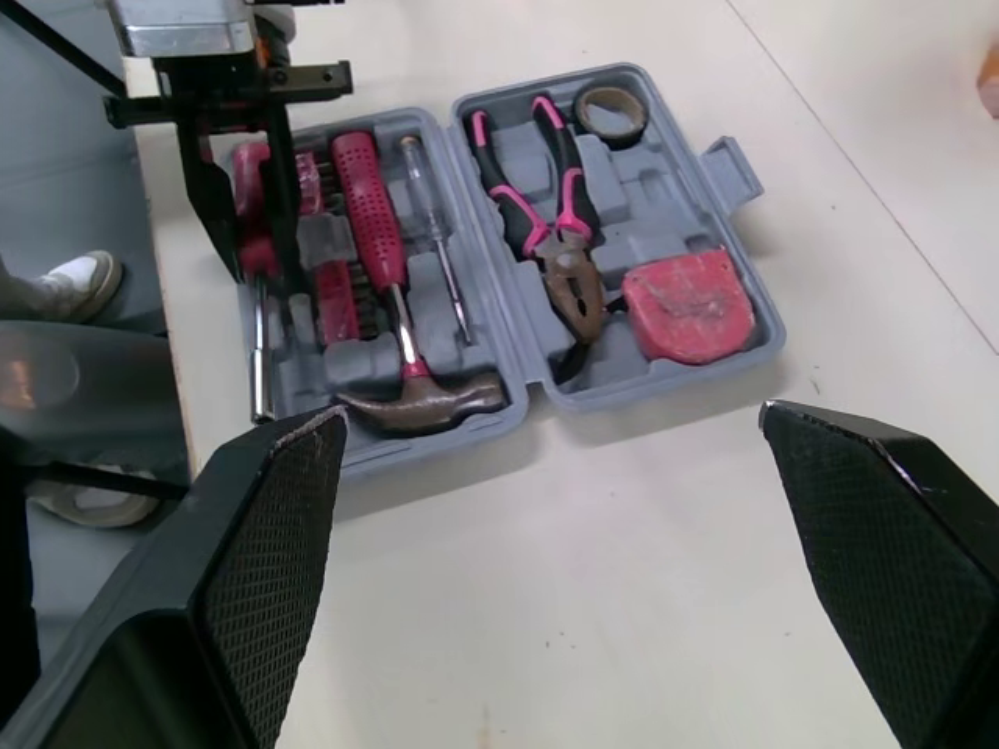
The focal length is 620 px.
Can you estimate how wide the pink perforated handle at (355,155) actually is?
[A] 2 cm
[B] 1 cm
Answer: A
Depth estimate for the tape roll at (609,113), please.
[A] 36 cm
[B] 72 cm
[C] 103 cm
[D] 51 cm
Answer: A
